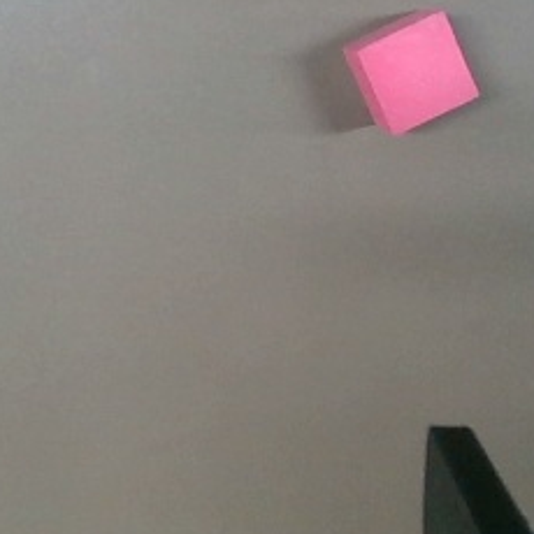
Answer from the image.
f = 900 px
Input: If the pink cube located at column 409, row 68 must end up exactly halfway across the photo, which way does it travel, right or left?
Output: Left
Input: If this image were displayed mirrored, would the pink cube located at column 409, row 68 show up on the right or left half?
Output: Left
